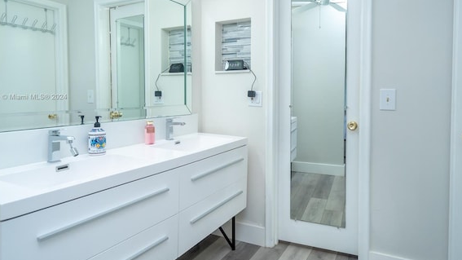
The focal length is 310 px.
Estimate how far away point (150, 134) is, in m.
2.01
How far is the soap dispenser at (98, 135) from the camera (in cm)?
164.5
